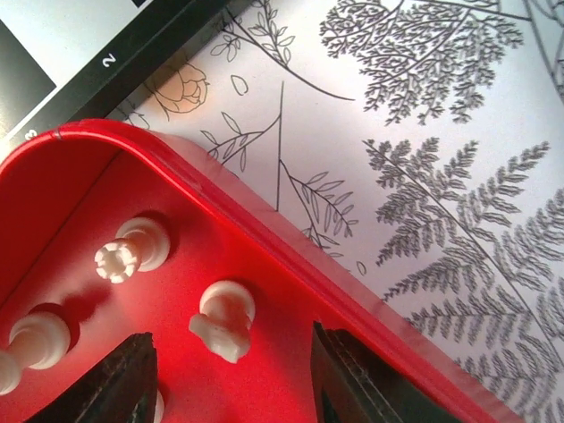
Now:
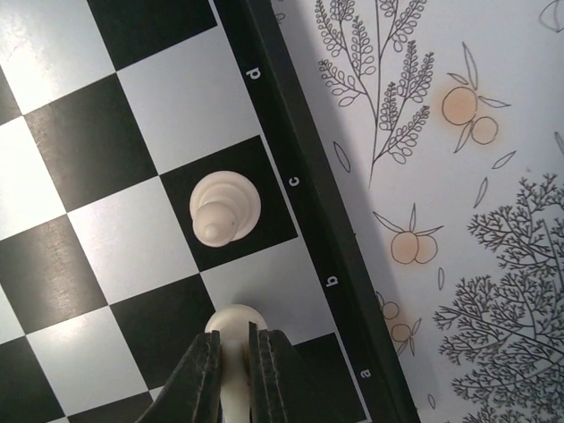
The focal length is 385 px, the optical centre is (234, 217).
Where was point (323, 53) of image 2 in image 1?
out of view
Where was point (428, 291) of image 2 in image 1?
out of view
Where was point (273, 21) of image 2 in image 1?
out of view
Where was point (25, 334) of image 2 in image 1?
out of view
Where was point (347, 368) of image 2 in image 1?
out of view
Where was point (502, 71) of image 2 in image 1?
out of view
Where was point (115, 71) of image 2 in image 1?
out of view
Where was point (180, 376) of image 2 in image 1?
on the gripper
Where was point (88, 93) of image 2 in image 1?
out of view
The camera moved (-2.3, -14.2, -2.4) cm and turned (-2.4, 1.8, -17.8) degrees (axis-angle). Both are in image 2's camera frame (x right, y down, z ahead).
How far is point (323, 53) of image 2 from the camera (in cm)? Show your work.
Same point in image 1: out of view, so can't triangulate
Depth by eye ≈ 11.9 cm
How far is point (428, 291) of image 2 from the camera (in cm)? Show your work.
Same point in image 1: out of view, so can't triangulate
Depth by eye ≈ 12.8 cm
